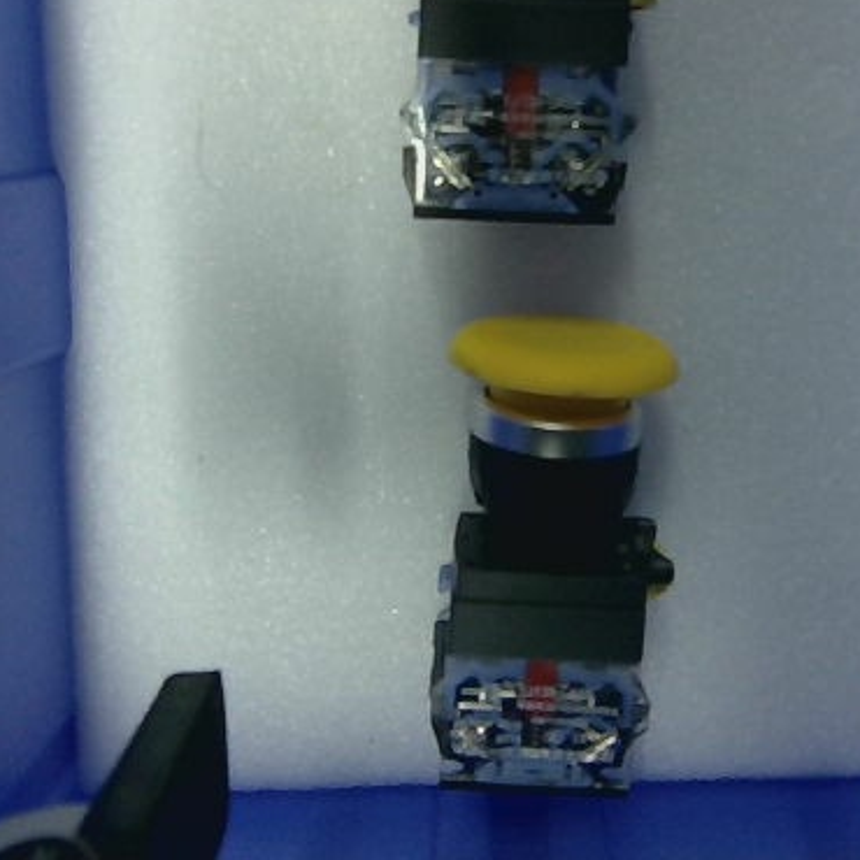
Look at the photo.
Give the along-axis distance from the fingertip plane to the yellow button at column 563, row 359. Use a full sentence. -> Along the gripper's pointing direction, the yellow button at column 563, row 359 lies ahead of the fingertips by 2.3 centimetres.
